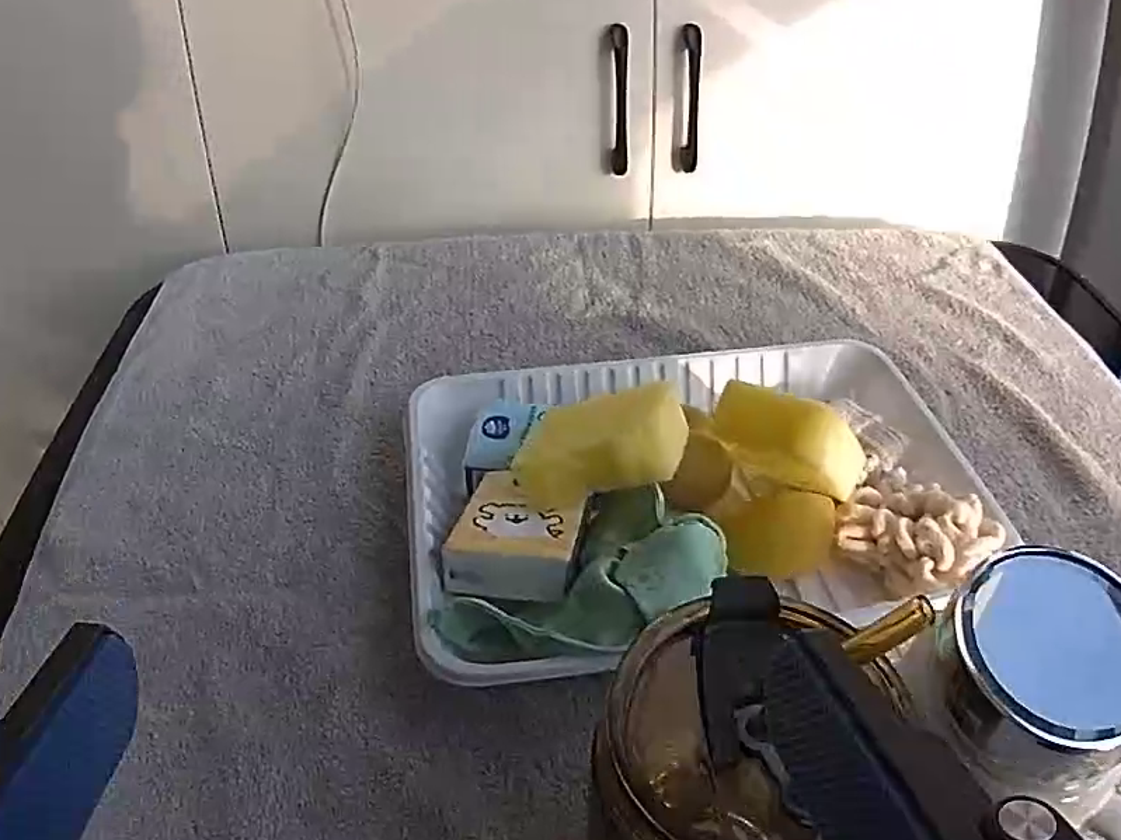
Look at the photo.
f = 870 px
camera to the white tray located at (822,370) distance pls Its depth is about 46 cm.
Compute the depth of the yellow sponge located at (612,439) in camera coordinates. The camera is 35 cm from the yellow sponge located at (612,439).
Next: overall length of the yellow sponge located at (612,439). 8 cm end to end.
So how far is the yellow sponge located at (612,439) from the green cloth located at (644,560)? Around 6 cm.
